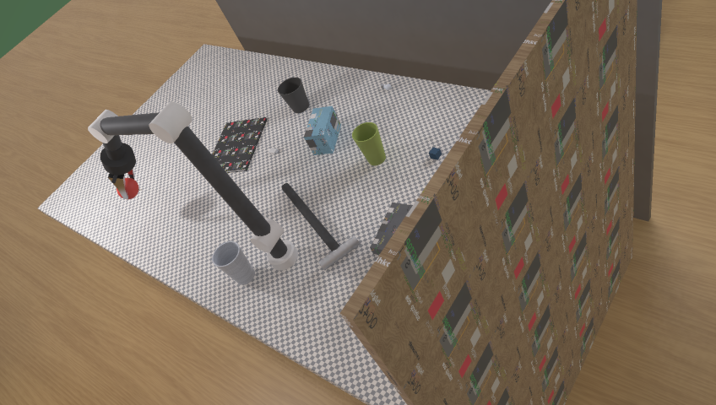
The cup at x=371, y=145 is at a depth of 1.52 m.
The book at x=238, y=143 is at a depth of 1.85 m.
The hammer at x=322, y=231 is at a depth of 1.47 m.
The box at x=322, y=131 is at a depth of 1.64 m.
